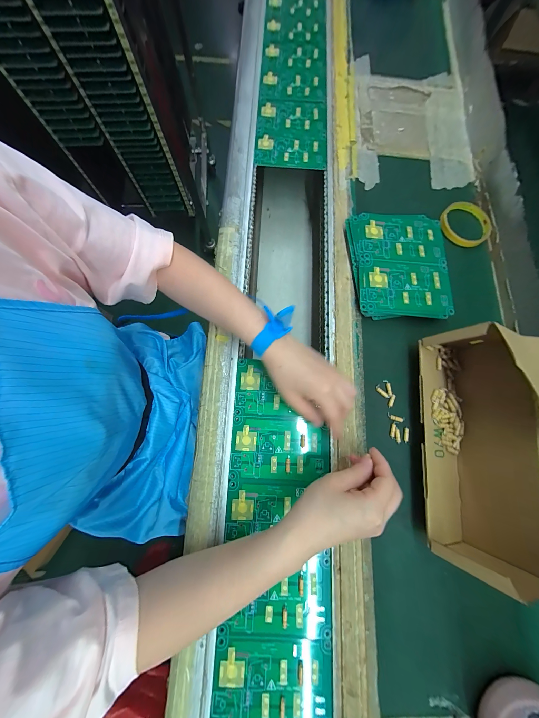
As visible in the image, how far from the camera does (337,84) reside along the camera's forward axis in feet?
1.575

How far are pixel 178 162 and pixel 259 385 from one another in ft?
3.082

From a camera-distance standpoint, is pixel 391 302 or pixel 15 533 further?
pixel 391 302

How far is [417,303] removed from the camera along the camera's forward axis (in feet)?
1.134

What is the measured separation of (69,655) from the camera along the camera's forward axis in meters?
0.179

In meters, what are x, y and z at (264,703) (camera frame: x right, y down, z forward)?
(-0.006, 0.391, 0.261)

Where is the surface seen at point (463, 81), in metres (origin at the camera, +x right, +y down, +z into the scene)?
(0.391, -0.560, 0.465)

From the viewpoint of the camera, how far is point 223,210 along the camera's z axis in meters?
0.396

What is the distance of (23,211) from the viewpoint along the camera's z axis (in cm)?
17.4

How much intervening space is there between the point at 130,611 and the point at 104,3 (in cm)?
105.9

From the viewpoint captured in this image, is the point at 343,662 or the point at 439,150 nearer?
the point at 343,662

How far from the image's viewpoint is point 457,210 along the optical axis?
0.404 m

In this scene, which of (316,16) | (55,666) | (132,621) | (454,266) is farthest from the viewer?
(316,16)

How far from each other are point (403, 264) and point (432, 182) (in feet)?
0.680

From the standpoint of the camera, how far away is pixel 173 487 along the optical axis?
1.354 ft

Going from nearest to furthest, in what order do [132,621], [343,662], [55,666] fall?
[55,666], [132,621], [343,662]

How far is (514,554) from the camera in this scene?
25.1 centimetres

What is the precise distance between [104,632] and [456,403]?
0.447m

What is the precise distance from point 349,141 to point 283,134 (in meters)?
0.131

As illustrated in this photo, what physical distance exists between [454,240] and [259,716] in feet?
2.276

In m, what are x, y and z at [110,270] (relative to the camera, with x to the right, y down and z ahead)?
(-0.181, -0.100, 0.262)

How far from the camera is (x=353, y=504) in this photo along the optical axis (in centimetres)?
21.9

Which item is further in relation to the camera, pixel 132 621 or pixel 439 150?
pixel 439 150
